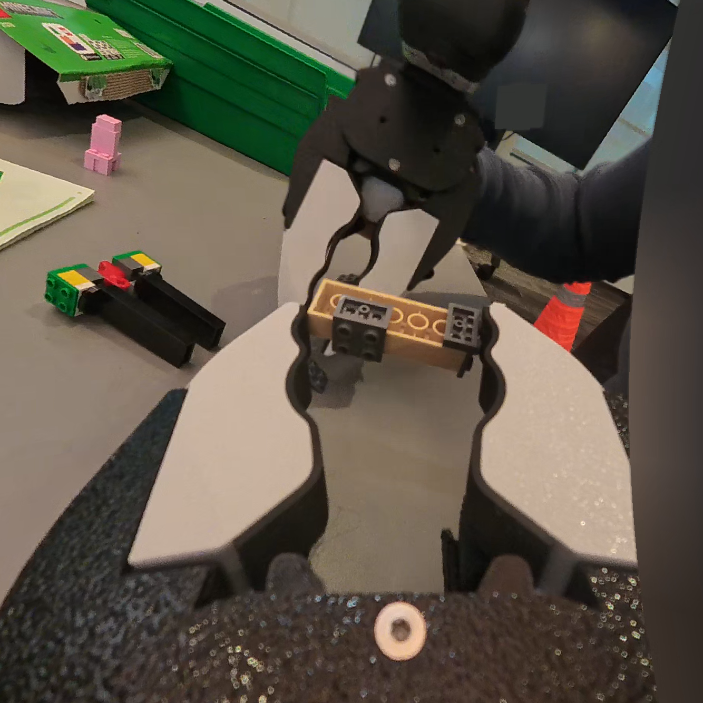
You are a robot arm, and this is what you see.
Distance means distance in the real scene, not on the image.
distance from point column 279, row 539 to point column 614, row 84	327.6 cm
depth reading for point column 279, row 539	7.1 cm
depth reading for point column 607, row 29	223.3 cm
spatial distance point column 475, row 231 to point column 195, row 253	21.9 cm
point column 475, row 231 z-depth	34.4 cm
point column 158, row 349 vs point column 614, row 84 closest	point column 158, row 349
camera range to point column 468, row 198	21.8 cm
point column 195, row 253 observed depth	31.2 cm
